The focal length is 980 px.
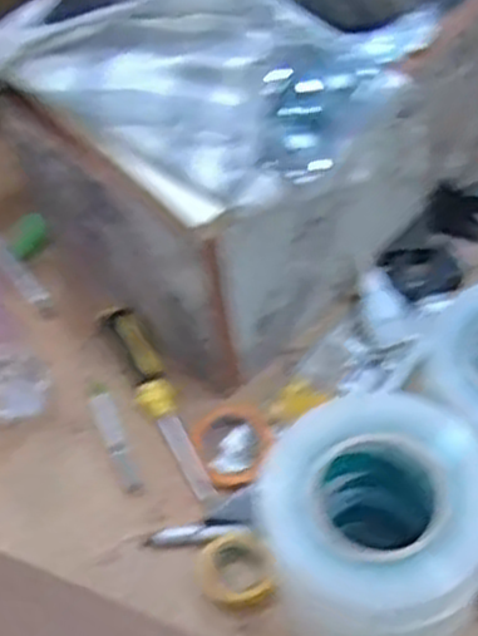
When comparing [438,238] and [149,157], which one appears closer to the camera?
[149,157]

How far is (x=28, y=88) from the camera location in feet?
2.352

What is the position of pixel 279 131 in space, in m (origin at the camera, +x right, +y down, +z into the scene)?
(0.026, -0.123, 0.677)

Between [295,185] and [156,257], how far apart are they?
117 millimetres

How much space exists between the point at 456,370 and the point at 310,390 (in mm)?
137

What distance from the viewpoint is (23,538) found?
0.762 meters

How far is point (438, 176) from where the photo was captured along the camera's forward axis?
0.877m

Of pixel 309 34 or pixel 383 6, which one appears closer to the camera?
pixel 309 34

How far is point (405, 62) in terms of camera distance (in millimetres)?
742

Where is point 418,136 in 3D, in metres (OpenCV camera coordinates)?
(0.144, -0.144, 0.815)

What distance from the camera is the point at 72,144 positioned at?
720 mm

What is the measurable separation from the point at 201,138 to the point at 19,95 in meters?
0.159

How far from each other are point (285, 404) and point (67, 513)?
0.200m

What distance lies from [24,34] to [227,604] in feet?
1.447

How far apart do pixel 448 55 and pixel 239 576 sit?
16.62 inches

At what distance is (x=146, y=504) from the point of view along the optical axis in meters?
0.766

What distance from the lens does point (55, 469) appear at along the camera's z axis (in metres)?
0.802

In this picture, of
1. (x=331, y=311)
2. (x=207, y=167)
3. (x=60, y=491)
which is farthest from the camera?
(x=331, y=311)

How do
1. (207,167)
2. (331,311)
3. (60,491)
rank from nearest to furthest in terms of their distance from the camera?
1. (207,167)
2. (60,491)
3. (331,311)

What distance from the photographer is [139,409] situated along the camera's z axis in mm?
817

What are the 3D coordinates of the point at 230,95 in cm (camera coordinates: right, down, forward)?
(-0.6, -14.6, 67.3)

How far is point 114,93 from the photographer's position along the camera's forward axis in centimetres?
68.6

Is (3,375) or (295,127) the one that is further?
(3,375)
